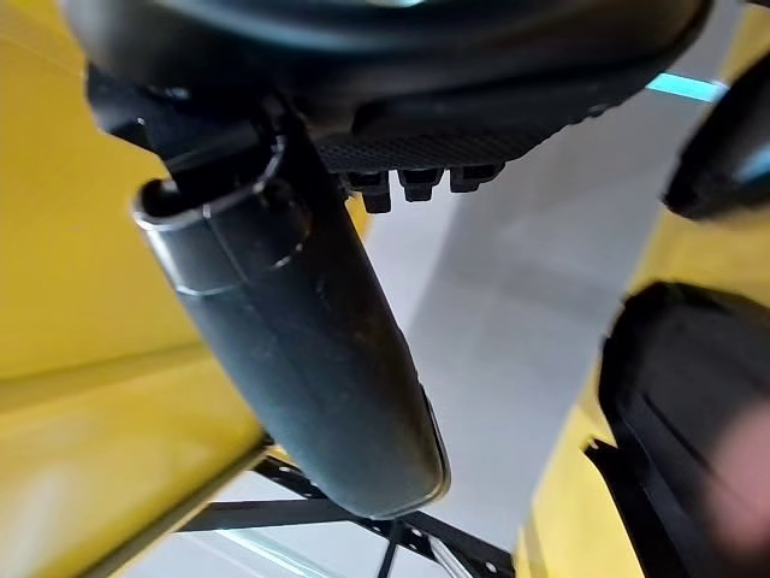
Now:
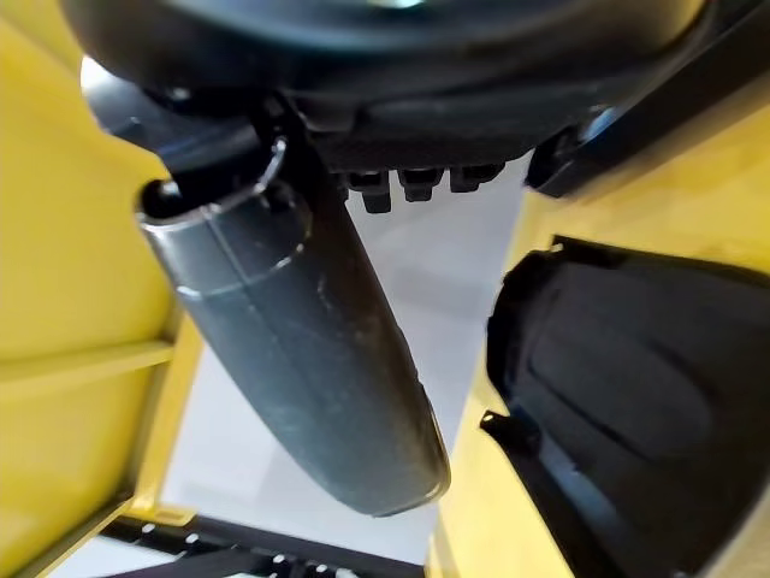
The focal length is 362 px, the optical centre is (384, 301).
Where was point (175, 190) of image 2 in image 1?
on the gripper
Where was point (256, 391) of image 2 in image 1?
on the gripper
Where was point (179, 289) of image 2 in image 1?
on the gripper
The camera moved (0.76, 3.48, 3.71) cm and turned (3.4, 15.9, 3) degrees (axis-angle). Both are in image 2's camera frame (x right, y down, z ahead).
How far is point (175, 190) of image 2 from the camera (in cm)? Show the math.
Match in image 1: it moves with the camera, so can't triangulate
Estimated depth ≈ 5.1 cm
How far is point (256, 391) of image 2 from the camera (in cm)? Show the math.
Match in image 1: it moves with the camera, so can't triangulate
Estimated depth ≈ 6.0 cm
